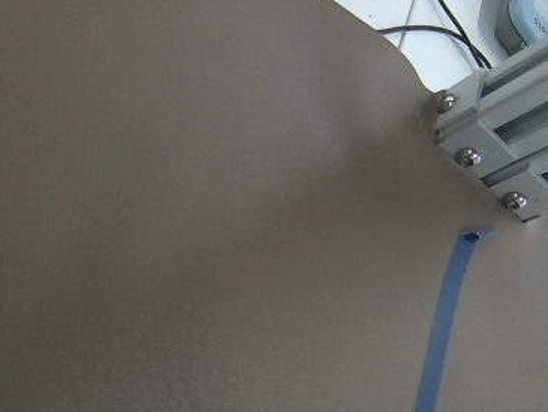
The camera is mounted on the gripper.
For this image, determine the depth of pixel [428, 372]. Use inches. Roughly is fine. Its depth is about 10 inches.
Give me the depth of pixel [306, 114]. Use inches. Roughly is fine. About 11 inches from the camera.
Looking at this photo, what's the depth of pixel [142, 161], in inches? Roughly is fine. About 9 inches from the camera.
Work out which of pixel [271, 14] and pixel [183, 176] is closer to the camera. It looks like pixel [183, 176] is nearer.
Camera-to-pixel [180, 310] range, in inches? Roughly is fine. It's roughly 8 inches from the lens.
